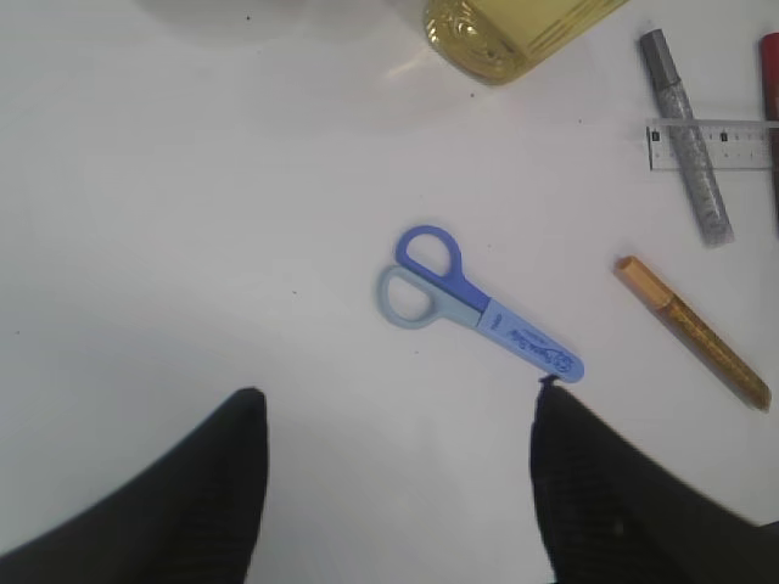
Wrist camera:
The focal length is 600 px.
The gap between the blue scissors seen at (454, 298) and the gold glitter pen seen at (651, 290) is 5cm.
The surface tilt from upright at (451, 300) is 84°.
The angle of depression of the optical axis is 71°.
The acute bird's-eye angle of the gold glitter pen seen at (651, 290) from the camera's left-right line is 39°.
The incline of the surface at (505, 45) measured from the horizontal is 85°.
